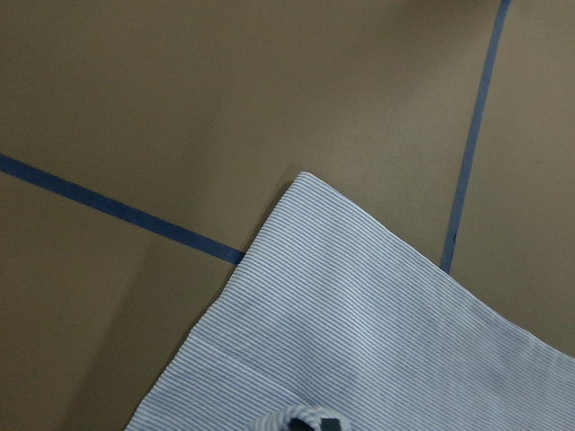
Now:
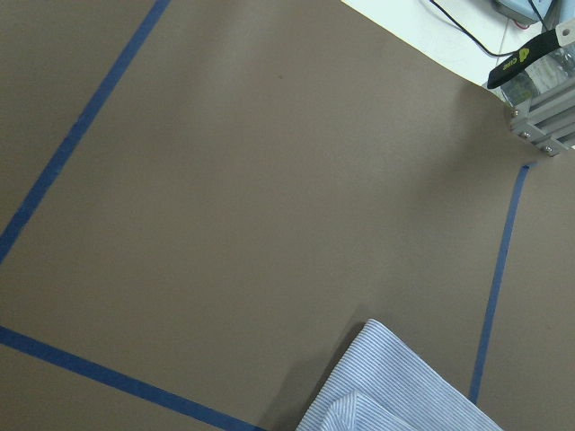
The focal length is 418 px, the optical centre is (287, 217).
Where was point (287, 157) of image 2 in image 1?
out of view
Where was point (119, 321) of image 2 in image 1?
[47, 119]
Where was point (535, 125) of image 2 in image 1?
out of view
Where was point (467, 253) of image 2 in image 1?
[445, 78]
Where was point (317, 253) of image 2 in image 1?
[274, 66]
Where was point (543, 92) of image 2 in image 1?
out of view
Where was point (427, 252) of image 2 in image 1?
[399, 74]
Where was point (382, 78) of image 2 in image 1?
out of view
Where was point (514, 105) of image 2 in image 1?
out of view
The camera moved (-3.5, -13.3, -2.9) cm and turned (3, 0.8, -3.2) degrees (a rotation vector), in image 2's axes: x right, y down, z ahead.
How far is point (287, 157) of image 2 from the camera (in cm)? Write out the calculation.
Match in image 1: out of view, so can't triangulate
Depth: about 37.2 cm
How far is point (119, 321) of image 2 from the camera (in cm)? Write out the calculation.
Match in image 1: (47, 119)
Lens distortion: small
Without the rotation = (47, 119) rotated by (-3, -0.8, 3.2) degrees = (47, 128)
Parallax in y = 128 - 321 = -193 px
Pixels from centre = 128 - 217 = -89 px
Depth = (focal length * move down - pixels from centre * move ahead) / parallax = (418 * (-13.3) - (-89) * (-2.9)) / (-193) = (-5559.4 - 258.1) / (-193) = -5817.5 / (-193) = 30.1 cm
